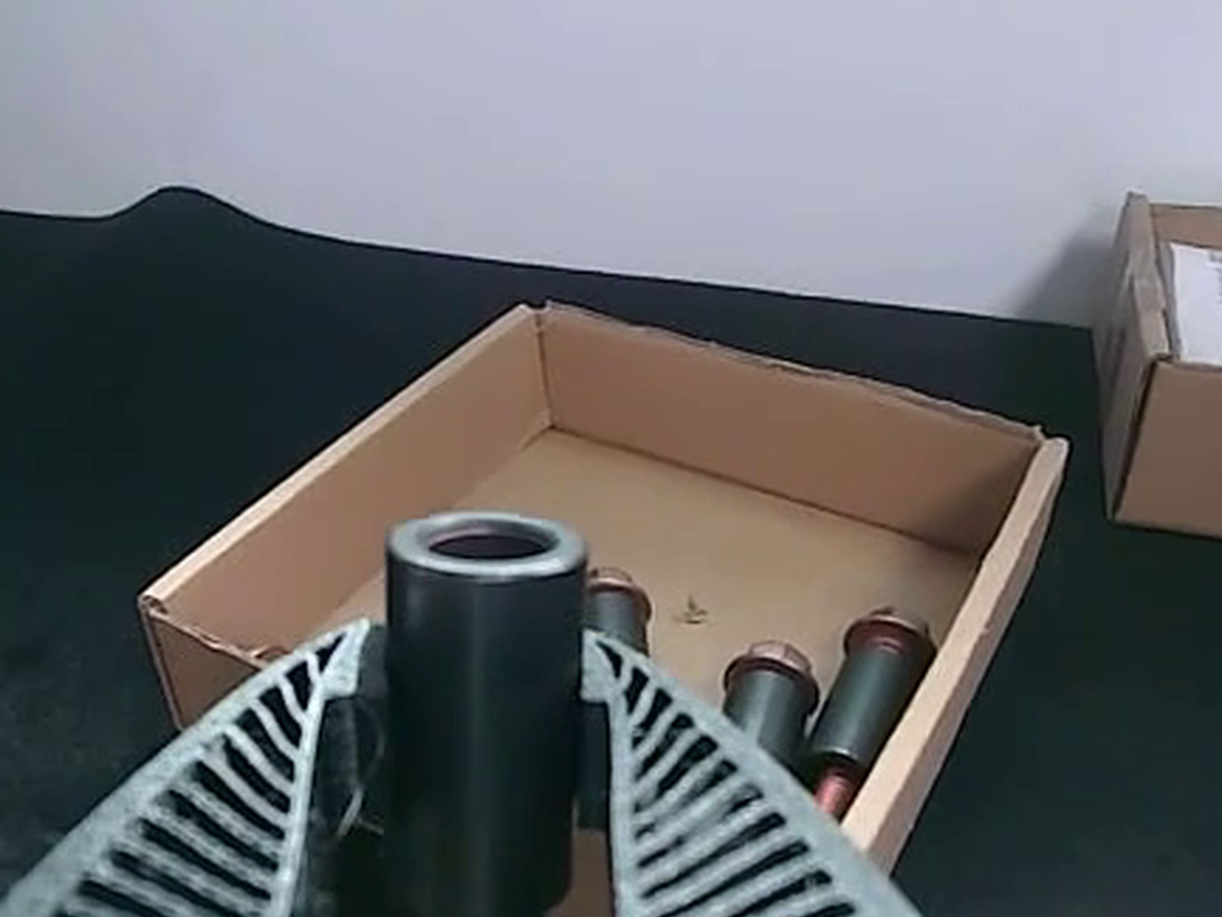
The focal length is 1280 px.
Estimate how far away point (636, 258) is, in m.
0.477
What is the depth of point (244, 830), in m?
0.100
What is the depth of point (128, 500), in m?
0.373
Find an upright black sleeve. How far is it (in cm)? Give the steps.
Pixel: (484, 718)
Opposite edges: (392, 720), (581, 721)
Span in the image = √((581 − 392)² + (721 − 720)²) = 189 px
Actual span ≈ 1.8 cm
Distance = focal length × actual span / span in the image = 1280 × 1.8 / 189 = 12.2 cm
